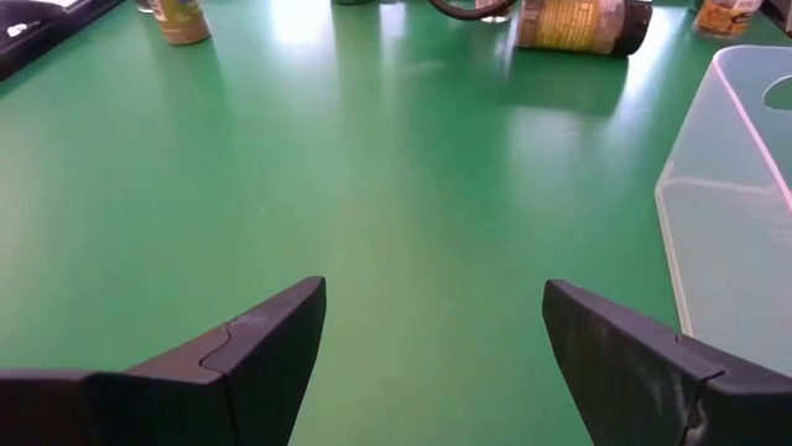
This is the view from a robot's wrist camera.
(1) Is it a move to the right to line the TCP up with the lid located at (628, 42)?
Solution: Yes
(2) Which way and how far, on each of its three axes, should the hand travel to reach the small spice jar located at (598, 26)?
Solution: About 0.16 m right, 0.10 m up and 0.28 m forward.
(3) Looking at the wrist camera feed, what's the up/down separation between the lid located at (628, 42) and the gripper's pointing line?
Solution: Target offset 0.09 m up.
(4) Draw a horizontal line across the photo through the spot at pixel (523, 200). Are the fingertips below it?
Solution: Yes.
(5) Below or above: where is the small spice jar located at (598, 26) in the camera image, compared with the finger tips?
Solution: The small spice jar located at (598, 26) appears above the finger tips in the camera image.
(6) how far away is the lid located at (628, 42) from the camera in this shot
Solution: Roughly 0.34 m.
